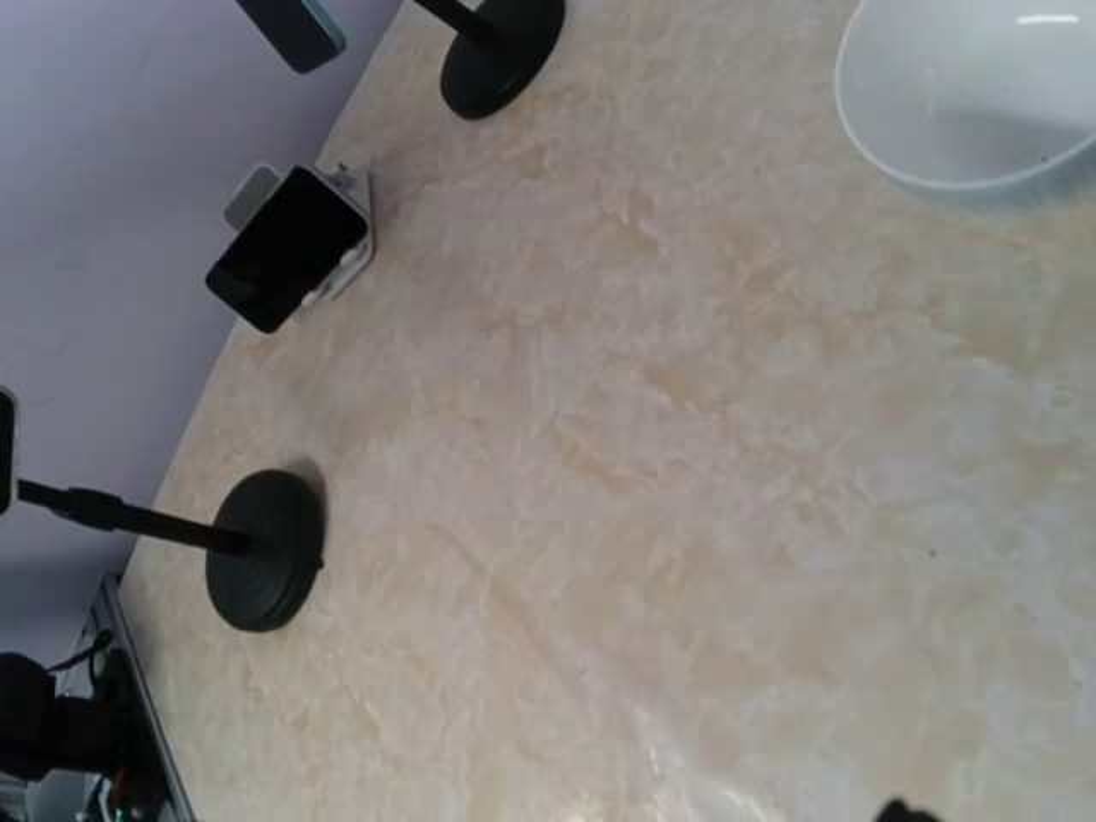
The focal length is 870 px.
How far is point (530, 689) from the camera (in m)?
0.39
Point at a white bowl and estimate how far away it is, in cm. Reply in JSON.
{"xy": [964, 95], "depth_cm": 29.8}
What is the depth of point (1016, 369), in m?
0.28
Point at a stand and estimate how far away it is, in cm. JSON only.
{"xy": [264, 540], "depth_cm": 57.3}
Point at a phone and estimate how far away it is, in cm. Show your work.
Location: (298, 235)
Opposite edges: (252, 220), (319, 283)
Apparent size = sqrt((319 - 252)^2 + (283 - 220)^2) = 92 px
True size: about 6.8 cm
Depth = focal length * true size / apparent size = 870 * 6.8 / 92 = 64.3 cm
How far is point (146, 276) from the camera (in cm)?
77.7
